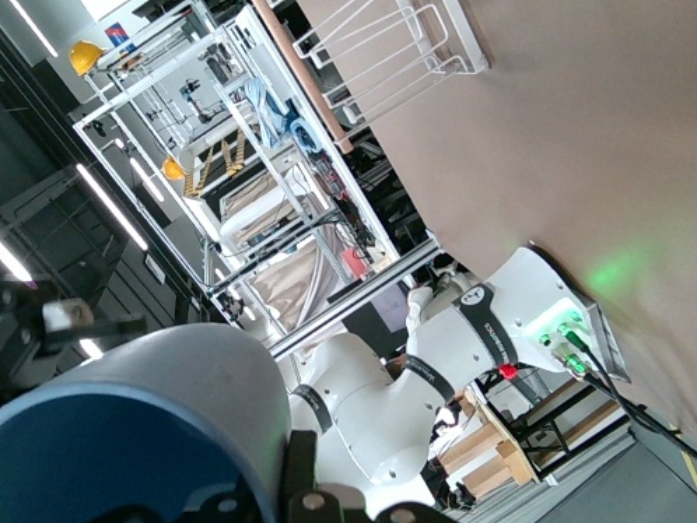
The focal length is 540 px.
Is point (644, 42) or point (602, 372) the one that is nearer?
point (644, 42)

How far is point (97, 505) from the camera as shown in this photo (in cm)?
16.1

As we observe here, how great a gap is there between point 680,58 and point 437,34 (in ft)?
1.190

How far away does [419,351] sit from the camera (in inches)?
31.29

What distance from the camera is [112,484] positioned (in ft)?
0.549

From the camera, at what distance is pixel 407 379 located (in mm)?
777

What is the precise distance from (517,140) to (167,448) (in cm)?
60.0

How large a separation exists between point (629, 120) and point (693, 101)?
78 millimetres

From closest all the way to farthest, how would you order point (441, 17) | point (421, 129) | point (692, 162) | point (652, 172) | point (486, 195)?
1. point (692, 162)
2. point (652, 172)
3. point (441, 17)
4. point (486, 195)
5. point (421, 129)

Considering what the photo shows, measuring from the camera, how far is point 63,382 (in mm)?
114

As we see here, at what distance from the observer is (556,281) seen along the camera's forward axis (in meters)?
0.767

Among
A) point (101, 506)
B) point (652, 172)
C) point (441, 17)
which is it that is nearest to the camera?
point (101, 506)

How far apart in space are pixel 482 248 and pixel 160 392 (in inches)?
42.60

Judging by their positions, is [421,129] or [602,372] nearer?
[602,372]

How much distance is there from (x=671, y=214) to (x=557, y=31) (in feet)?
0.613

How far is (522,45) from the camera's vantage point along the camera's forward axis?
0.534 m

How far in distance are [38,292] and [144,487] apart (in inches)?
5.86

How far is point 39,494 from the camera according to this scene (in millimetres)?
143

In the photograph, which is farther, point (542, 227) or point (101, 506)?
point (542, 227)

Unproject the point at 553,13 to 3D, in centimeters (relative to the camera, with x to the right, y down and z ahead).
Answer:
(17.2, -20.9, 46.1)

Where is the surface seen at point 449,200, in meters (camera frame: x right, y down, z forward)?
(0.210, -0.127, 1.141)

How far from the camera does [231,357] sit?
0.145 metres

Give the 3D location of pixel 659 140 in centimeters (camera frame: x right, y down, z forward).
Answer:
(24.4, -9.5, 43.5)
